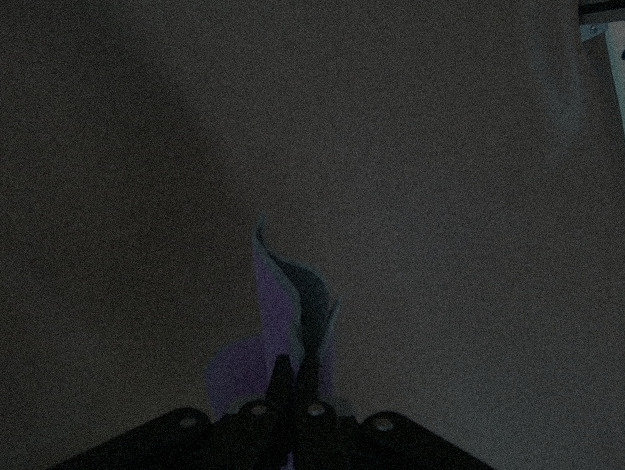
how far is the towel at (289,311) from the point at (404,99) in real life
16.5 inches.

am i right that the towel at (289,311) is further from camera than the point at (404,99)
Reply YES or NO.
NO.

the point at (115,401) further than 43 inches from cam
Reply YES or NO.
NO.

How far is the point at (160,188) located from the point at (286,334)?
15.6 inches.

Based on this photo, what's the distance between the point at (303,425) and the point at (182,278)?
18.5 inches.

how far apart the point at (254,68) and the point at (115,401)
20.0 inches.

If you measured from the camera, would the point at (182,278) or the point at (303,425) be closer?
The point at (303,425).

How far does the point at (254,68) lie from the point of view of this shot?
18.5 inches.

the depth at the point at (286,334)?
6.3 inches.

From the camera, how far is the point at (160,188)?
19.8 inches.

